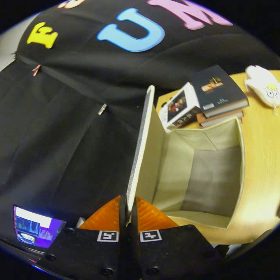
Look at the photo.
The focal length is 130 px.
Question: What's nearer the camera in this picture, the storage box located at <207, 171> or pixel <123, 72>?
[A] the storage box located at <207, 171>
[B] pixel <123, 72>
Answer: A

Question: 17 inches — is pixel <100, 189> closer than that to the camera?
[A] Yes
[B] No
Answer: B

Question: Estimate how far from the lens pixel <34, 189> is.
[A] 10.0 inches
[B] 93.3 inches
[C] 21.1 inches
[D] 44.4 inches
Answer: C

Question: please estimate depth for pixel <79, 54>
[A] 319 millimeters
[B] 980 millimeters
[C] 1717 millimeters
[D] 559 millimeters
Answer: D

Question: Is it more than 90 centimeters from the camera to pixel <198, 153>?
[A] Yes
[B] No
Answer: B

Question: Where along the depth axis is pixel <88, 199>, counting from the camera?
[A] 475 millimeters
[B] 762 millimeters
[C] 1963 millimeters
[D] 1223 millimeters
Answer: B

